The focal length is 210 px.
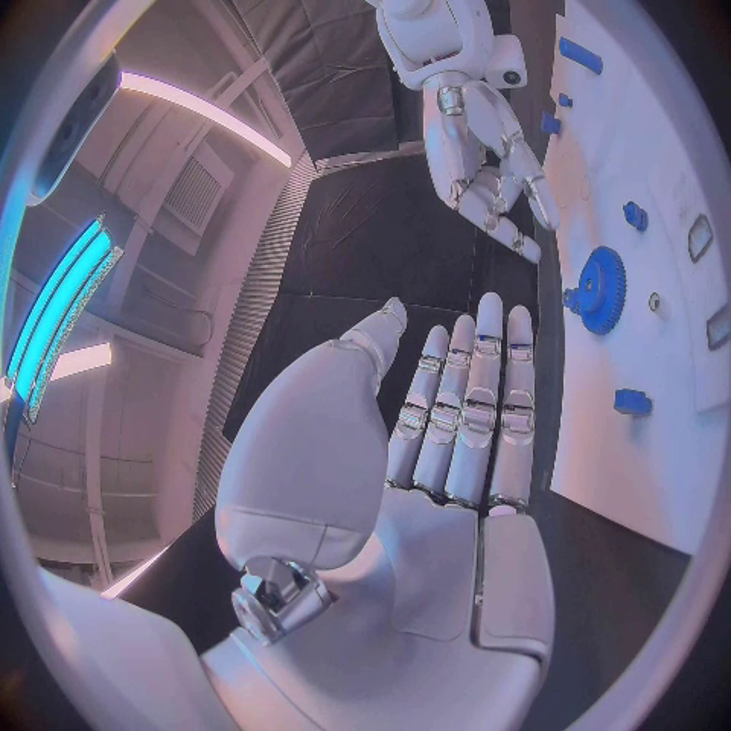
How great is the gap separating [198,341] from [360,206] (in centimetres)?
148.9

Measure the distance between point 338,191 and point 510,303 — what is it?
1.048 meters

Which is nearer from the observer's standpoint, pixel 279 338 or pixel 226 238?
pixel 279 338

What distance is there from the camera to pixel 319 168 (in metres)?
1.214

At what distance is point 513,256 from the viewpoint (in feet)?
2.060

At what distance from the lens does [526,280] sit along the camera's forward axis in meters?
0.600

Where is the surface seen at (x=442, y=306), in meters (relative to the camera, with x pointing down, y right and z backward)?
(-0.175, 0.265, -0.710)

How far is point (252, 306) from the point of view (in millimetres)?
1202

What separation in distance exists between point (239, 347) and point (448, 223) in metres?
1.294

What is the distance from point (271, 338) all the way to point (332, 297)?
390mm

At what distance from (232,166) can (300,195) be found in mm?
1181

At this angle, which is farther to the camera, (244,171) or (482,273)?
(244,171)

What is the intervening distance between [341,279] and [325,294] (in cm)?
9.8

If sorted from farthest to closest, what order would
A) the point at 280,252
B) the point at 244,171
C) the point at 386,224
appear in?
the point at 244,171 > the point at 280,252 > the point at 386,224

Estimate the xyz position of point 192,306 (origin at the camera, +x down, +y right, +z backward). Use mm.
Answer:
(-426, -1554, -1409)

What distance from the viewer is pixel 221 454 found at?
1078 mm

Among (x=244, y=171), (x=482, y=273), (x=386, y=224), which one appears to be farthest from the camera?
(x=244, y=171)

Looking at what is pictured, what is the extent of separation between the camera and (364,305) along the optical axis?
840mm

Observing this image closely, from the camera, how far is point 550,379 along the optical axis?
8.35 inches

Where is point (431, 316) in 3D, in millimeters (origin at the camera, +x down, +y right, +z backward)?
(-149, 227, -722)

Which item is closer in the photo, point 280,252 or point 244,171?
point 280,252

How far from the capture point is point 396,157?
0.952 metres

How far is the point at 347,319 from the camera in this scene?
858 millimetres
